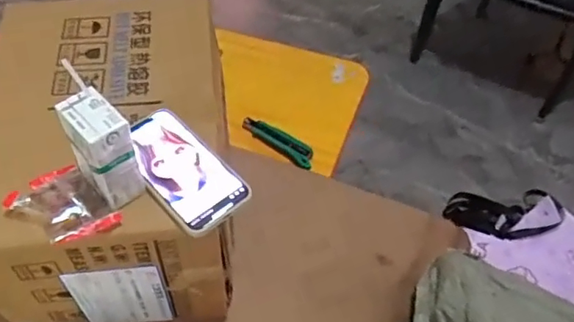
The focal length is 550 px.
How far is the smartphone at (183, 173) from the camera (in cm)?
59.5
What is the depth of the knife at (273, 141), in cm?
94.5
